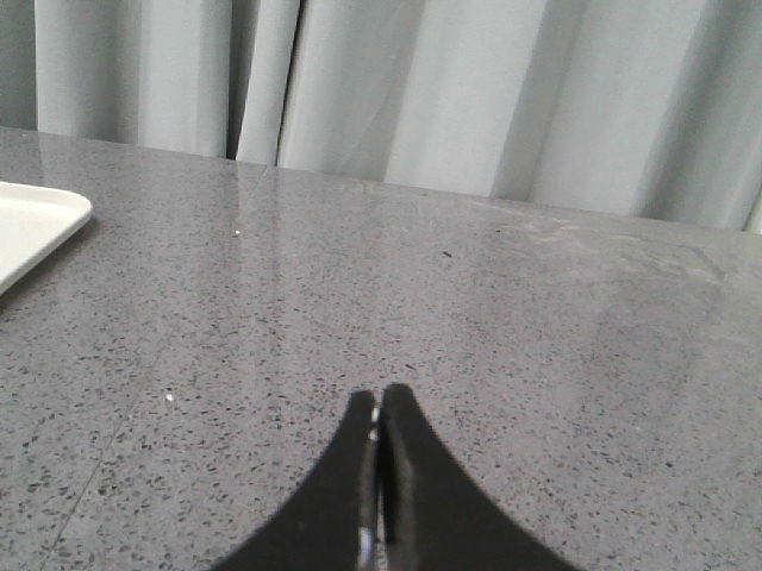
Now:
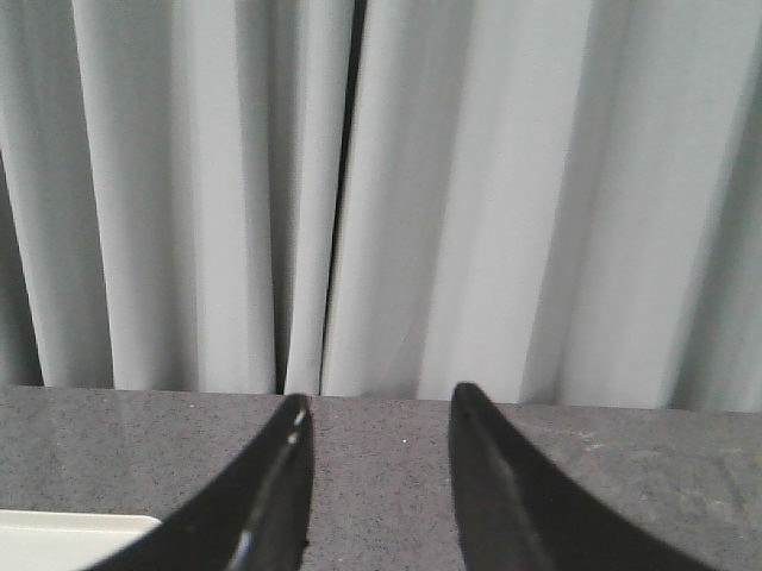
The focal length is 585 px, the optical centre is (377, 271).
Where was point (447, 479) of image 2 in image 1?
[414, 226]
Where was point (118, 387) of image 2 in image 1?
[41, 130]
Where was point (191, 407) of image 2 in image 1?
[125, 152]
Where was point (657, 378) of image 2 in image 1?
[635, 185]
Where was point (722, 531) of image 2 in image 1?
[703, 285]
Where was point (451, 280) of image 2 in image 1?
[433, 48]
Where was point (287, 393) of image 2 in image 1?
[238, 159]
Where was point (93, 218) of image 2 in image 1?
out of view
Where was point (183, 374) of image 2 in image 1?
[121, 133]
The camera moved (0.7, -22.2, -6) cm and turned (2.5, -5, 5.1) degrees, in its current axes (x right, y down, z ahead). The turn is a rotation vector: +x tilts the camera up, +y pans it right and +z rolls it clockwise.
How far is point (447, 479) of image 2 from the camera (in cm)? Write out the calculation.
In image 1: (414, 226)
Lens distortion: small
Without the rotation = (414, 226) rotated by (-2.5, 5, -5.1) degrees = (462, 246)
Parallax in y = 246 - 479 = -233 px
Pixels from centre = 246 - 271 = -25 px
Depth = (focal length * move down - pixels from centre * move ahead) / parallax = (585 * (-22.2) - (-25) * (-6)) / (-233) = (-12987 - 150) / (-233) = -13137 / (-233) = 56.4 cm
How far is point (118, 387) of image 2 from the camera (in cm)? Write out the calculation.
In image 1: (41, 130)
Lens distortion: small
Without the rotation = (41, 130) rotated by (-2.5, 5, -5.1) degrees = (99, 189)
Parallax in y = 189 - 387 = -198 px
Pixels from centre = 189 - 271 = -82 px
Depth = (focal length * move down - pixels from centre * move ahead) / parallax = (585 * (-22.2) - (-82) * (-6)) / (-198) = (-12987 - 492) / (-198) = -13479 / (-198) = 68.1 cm
